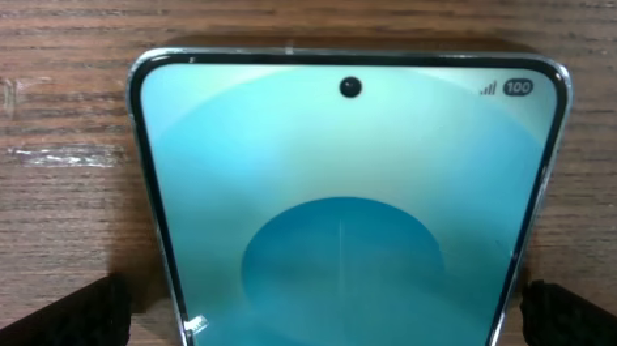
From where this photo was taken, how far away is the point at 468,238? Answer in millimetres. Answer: about 80 mm
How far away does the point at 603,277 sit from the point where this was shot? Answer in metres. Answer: about 0.097 m
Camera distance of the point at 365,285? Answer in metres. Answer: about 0.088 m
